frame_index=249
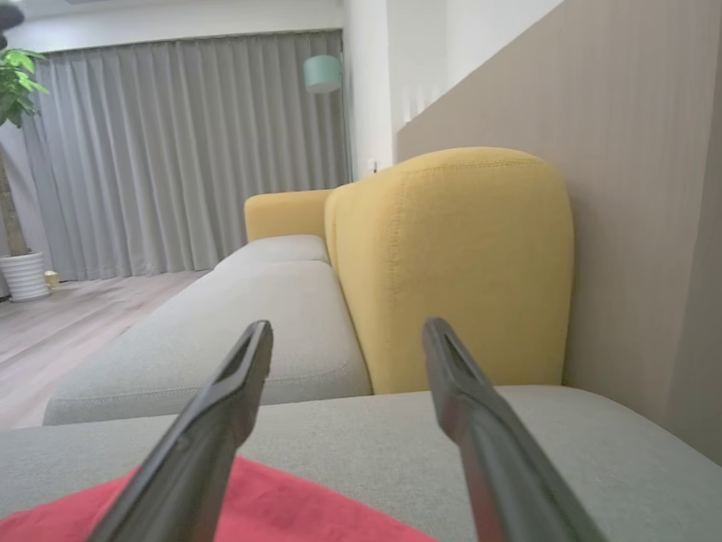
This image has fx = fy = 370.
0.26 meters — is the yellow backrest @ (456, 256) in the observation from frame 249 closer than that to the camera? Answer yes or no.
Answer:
No.
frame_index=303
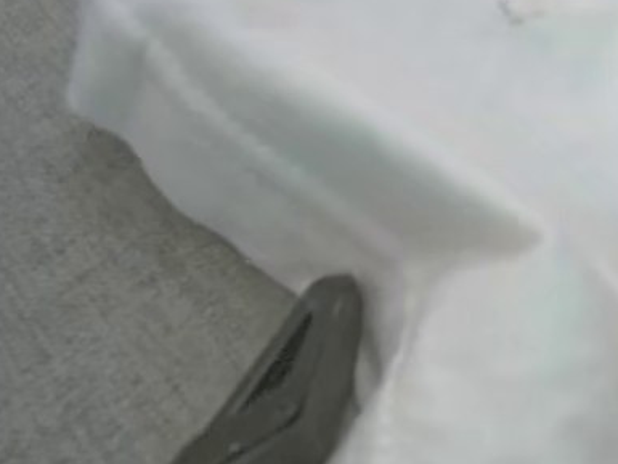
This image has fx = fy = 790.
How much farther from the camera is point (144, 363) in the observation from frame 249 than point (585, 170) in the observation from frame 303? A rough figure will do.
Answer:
0.5 meters.
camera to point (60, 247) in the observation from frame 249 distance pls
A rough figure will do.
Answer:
About 3.5 meters.
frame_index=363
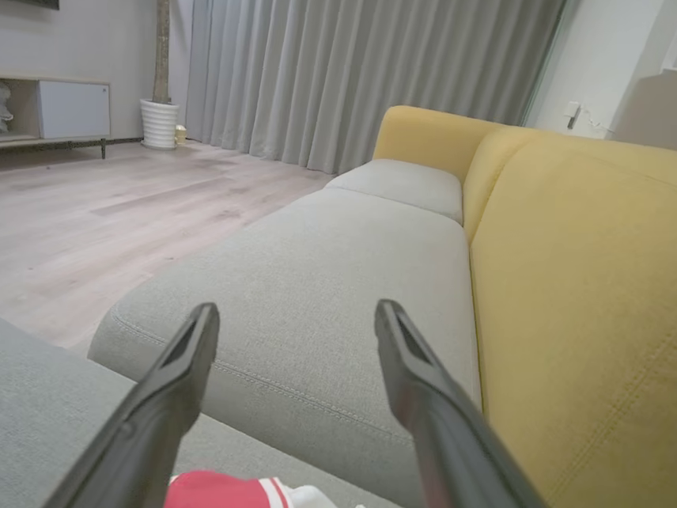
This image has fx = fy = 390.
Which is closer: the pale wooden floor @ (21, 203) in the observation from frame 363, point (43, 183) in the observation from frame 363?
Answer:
The pale wooden floor @ (21, 203) in the observation from frame 363.
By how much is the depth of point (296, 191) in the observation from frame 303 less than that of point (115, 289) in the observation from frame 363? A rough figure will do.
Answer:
1.1 meters.
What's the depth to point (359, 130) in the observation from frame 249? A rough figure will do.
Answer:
About 3.0 meters.
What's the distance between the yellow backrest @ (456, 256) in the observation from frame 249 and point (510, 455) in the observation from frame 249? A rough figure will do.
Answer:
About 0.5 meters.
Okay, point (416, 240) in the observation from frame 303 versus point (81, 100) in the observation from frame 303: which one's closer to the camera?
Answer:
Point (416, 240) in the observation from frame 303.
